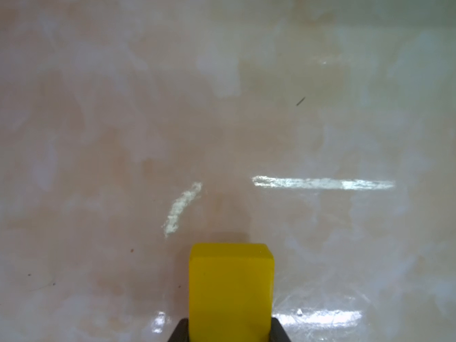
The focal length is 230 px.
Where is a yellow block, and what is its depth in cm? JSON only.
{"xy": [232, 270], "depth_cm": 7.8}
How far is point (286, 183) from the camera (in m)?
0.101
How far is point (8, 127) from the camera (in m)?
0.096
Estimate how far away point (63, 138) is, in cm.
9.7
